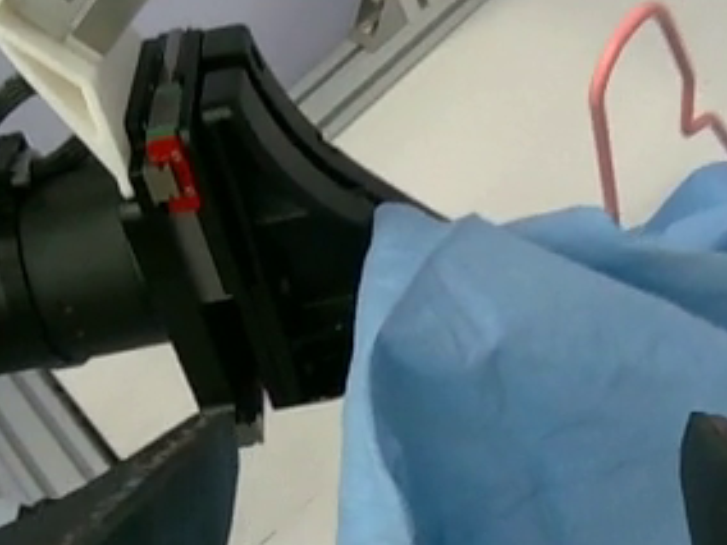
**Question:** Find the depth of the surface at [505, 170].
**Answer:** ~30.7in

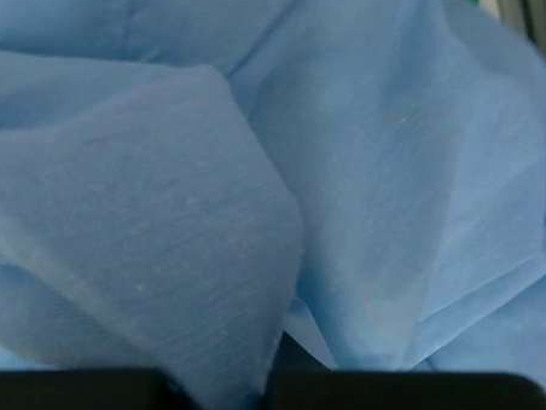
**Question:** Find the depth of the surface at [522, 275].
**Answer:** ~7.3in

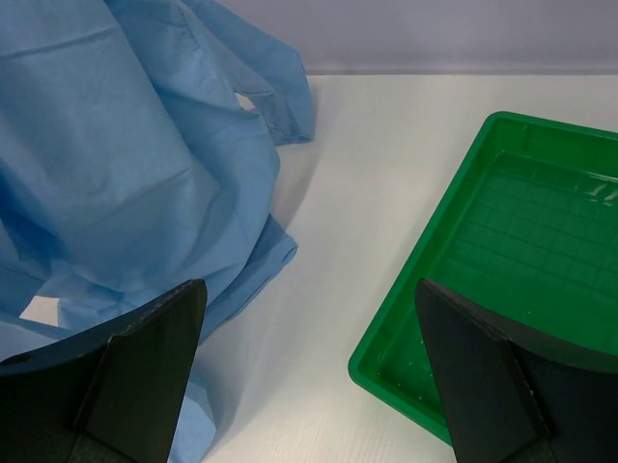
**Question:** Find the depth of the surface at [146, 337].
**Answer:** ~3.8in

